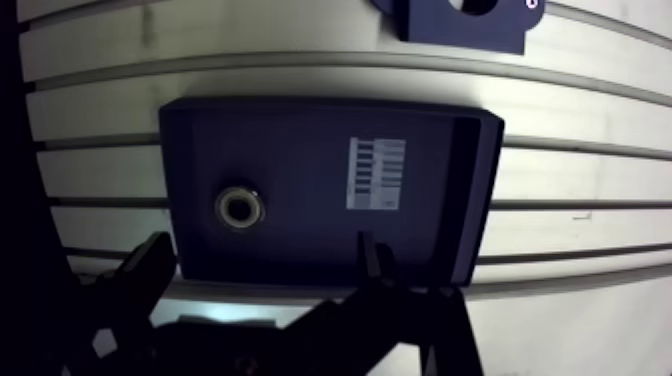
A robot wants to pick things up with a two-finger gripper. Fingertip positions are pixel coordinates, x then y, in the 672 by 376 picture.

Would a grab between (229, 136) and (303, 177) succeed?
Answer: No

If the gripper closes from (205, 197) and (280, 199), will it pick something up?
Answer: Yes

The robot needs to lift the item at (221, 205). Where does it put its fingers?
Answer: [[206, 185], [277, 222]]

